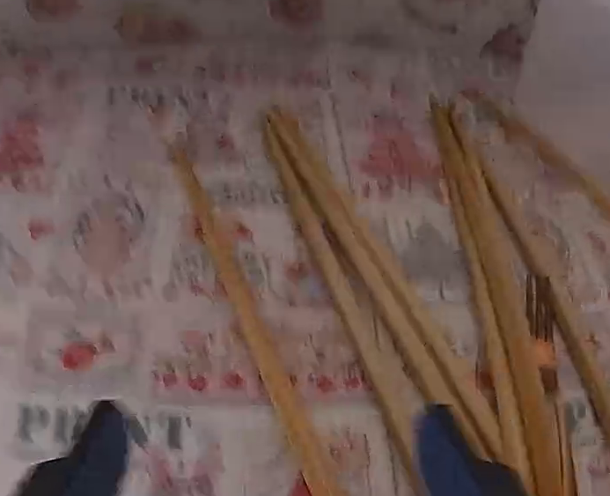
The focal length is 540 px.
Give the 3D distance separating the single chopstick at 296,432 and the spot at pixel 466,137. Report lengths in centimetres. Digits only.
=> 16.7
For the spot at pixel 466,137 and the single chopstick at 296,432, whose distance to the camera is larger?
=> spot at pixel 466,137
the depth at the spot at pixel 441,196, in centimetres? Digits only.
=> 22.3
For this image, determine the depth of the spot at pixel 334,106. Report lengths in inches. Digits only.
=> 10.1
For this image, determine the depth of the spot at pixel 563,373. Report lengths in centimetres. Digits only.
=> 17.2
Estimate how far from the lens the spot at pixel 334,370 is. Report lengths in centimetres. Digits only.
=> 16.4
